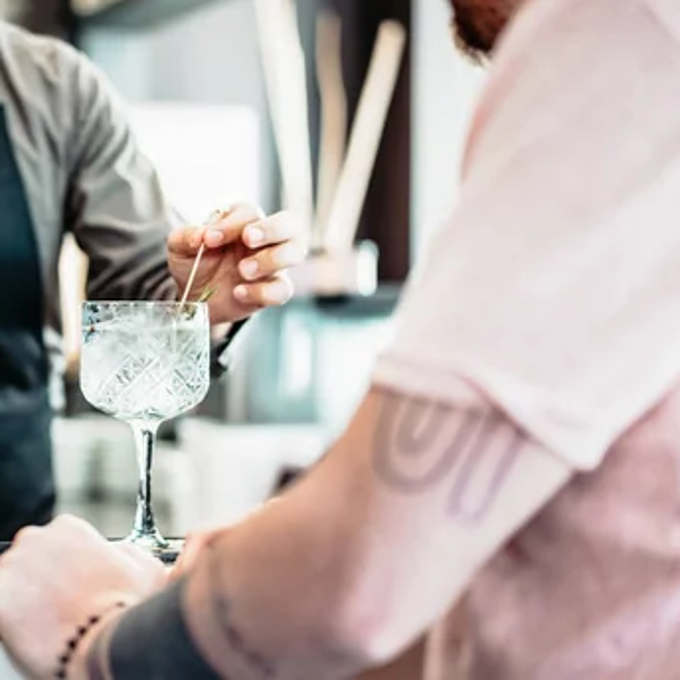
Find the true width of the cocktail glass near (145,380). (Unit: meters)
0.121
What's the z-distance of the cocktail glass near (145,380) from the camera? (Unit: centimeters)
251.9
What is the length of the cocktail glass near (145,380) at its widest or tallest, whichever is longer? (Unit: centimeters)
23.7
